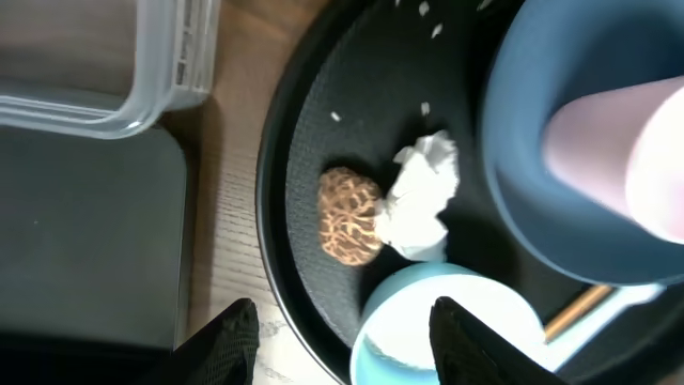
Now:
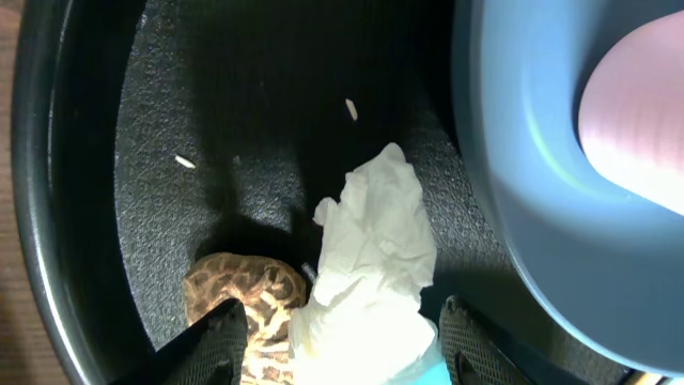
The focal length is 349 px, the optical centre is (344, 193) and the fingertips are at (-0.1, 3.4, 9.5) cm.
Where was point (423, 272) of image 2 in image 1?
[451, 191]
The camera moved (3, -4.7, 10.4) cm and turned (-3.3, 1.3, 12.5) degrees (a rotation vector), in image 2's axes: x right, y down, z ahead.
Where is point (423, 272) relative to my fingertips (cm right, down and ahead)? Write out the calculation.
In image 1: (451, 191)
Lens distortion: small
With the camera's turn undone = (451, 191) rotated by (3.3, -1.3, -12.5) degrees = (438, 149)
Shift in y = 149 − 272 = -123 px
Pixels from centre = 149 − 193 = -44 px
Depth = (focal length × move down − pixels from centre × move ahead) / shift = (349 × (-4.7) − (-44) × 10.4) / (-123) = (-1640.3 − (-457.6)) / (-123) = -1182.7 / (-123) = 9.6 cm
Right of the camera = (x − centre x) × depth / focal length = (423 − 344) × 9.6 / 349 = 2.2 cm
Down from the camera = (y − centre y) × depth / focal length = (272 − 193) × 9.6 / 349 = 2.2 cm
Offset = (right, down, depth) − fingertips = (2.2, 2.2, 9.6) − (-0.1, 3.4, 9.5) = (2.3, -1.2, 0.1) cm
Would the fingertips close on that exact spot? maybe
